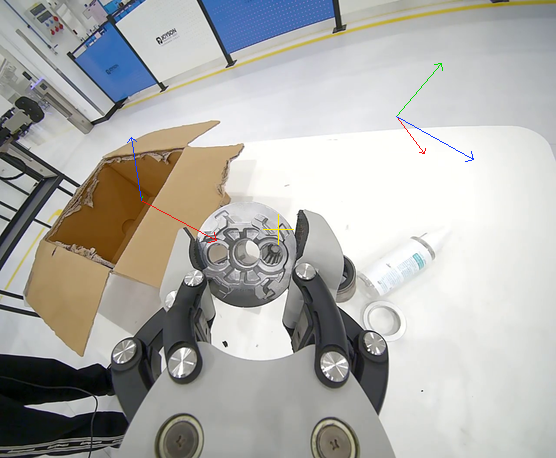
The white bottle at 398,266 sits 26 cm from the camera.
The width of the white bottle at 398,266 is 4 cm.
